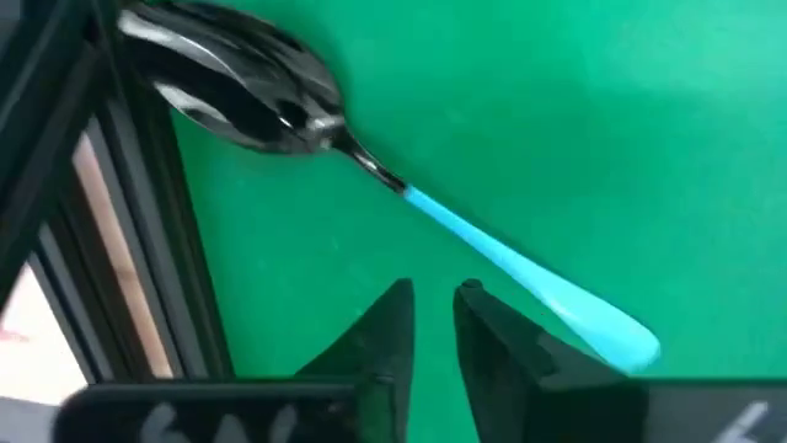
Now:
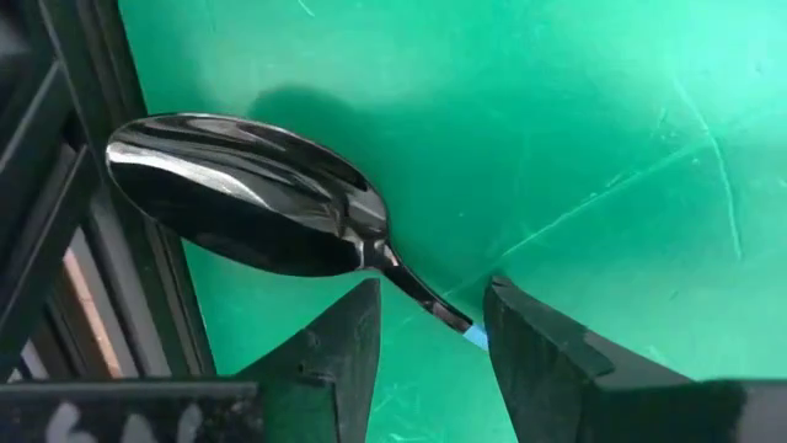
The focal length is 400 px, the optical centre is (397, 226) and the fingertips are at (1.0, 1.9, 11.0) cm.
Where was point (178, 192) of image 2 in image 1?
[170, 63]
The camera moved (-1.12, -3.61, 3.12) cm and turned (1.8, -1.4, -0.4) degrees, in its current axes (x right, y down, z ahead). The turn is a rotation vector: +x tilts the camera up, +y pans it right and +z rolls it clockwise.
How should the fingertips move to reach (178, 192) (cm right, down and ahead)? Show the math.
Match in image 1: (170, 63)
Lens distortion: small
Corrected for the turn = (170, 63) rotated by (-1.8, 1.4, 0.4) degrees = (186, 78)
Parallax in y = 78 - 192 = -114 px
Pixels from centre = 78 - 226 = -148 px
Depth = (focal length * move down - pixels from centre * move ahead) / parallax = (400 * (-3.61) - (-148) * 3.12) / (-114) = (-1444 - (-461.76)) / (-114) = -982.24 / (-114) = 8.6 cm
Right of the camera = (x - centre x) * depth / focal length = (178 - 397) * 8.6 / 400 = -4.7 cm
Down from the camera = (y - centre y) * depth / focal length = (192 - 226) * 8.6 / 400 = -0.7 cm
From the fingertips = (right, down, depth) - fingertips = (-4.7, -0.7, 8.6) - (1.0, 1.9, 11.0) = (-5.7, -2.6, -2.4) cm
Is that point where the fingertips would close? no
